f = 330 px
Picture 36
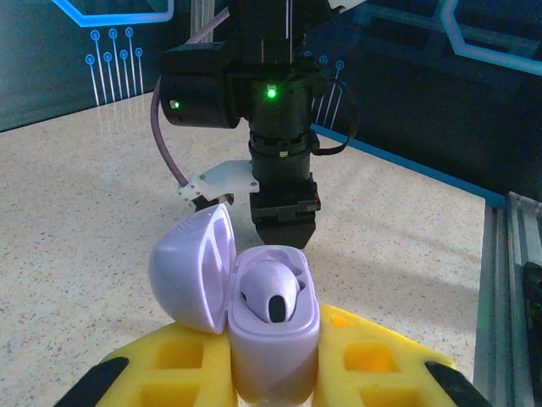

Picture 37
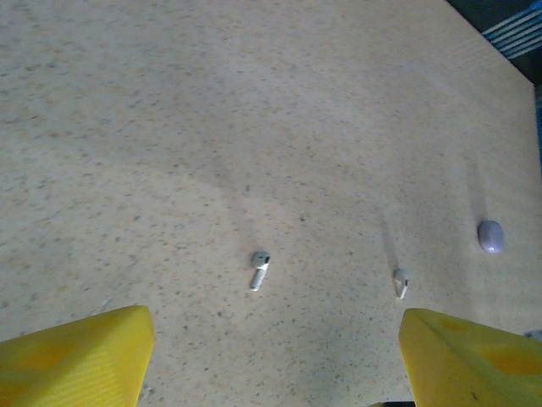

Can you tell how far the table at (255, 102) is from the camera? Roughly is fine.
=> Around 12 inches.
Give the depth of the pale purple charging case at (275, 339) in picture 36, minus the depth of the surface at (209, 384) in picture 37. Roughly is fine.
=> -7 inches.
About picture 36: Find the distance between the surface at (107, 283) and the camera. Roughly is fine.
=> Around 13 inches.
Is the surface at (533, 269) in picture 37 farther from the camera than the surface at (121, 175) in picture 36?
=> Yes.
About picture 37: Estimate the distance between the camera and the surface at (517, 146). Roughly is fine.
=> Around 25 inches.
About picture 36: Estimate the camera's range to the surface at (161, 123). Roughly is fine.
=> Around 24 inches.
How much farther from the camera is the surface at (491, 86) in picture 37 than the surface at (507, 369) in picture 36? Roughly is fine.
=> 11 inches.
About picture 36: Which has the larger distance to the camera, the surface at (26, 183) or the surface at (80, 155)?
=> The surface at (80, 155).
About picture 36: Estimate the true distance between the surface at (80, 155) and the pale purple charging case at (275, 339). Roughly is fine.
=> Around 21 inches.
